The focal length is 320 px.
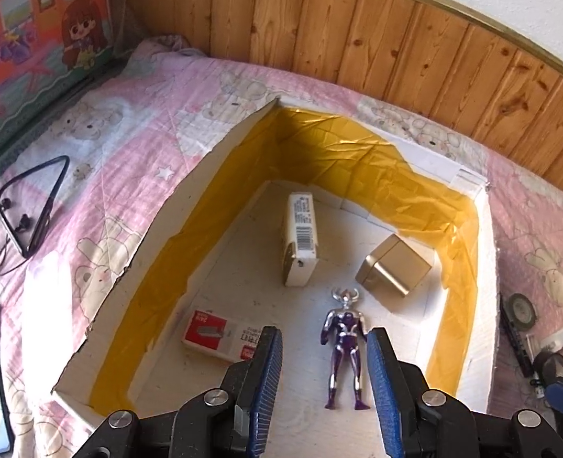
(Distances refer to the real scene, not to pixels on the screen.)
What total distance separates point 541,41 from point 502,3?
0.091 meters

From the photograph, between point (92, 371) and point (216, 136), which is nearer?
point (92, 371)

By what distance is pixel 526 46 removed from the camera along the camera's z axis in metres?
0.346

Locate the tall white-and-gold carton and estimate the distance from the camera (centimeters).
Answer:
(301, 238), 27.6 centimeters

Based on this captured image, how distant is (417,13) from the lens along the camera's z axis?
1.311 ft

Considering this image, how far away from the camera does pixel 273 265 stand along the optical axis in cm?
32.0

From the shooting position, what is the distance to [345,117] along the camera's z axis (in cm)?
28.4

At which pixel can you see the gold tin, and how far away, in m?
(394, 270), 0.274 m

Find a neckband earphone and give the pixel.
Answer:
[33,204]

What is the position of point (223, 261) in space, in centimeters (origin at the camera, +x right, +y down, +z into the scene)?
(-5.8, 3.2, 31.7)

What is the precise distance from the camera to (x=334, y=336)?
27.9 cm

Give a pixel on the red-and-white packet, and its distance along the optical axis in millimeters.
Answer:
(220,337), 256 millimeters

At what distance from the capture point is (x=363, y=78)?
1.731ft

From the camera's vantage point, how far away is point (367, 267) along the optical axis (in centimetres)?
28.6

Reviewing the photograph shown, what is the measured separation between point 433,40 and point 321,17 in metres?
0.192

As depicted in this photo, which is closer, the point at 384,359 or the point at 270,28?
the point at 384,359

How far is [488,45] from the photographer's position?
38.0cm

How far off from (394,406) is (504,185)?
52.4cm

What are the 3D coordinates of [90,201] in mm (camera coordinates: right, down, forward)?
(-236, -38, 349)

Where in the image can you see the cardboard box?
(481, 241)

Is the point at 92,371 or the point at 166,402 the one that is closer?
the point at 92,371

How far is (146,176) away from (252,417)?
0.369m
